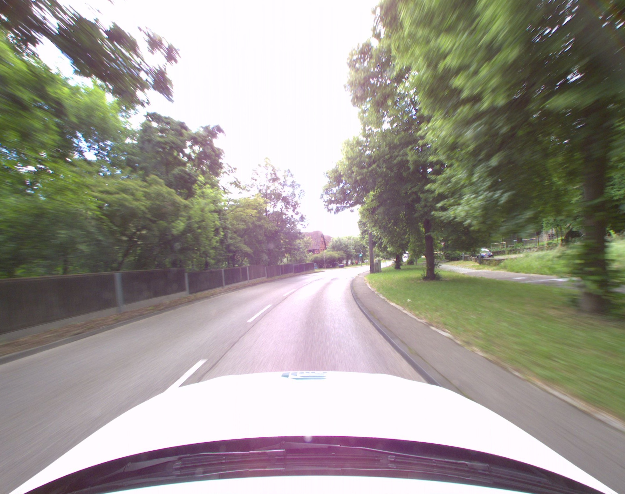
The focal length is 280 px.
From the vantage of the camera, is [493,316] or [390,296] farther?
[390,296]

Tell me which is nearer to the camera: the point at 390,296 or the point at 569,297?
the point at 569,297

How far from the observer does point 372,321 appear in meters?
7.17

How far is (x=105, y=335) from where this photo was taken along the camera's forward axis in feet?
19.9

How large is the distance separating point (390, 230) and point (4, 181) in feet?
52.4

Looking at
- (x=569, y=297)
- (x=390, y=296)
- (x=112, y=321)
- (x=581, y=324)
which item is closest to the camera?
(x=581, y=324)

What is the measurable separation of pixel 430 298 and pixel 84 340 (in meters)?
8.96

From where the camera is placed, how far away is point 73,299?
6.29 metres

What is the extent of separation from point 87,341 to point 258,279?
16077 mm

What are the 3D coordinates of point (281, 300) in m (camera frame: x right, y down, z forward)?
(-1.31, 2.20, 11.54)

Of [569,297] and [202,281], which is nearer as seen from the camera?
[569,297]

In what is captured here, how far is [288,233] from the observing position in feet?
88.0

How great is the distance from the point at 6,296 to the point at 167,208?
578 centimetres

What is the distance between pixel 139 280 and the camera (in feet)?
28.7

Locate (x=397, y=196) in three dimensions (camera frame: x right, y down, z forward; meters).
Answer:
(3.78, -2.21, 13.06)

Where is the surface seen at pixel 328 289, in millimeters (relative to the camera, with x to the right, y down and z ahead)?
(889, 2403, 15873)

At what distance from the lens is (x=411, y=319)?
6.78m

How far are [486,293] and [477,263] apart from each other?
22.7m

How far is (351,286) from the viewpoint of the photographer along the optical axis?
660 inches

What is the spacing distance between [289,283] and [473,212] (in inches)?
606

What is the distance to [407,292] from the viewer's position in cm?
1053

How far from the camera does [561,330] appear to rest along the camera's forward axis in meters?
4.60

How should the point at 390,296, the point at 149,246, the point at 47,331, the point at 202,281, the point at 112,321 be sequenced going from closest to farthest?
the point at 47,331, the point at 112,321, the point at 390,296, the point at 149,246, the point at 202,281
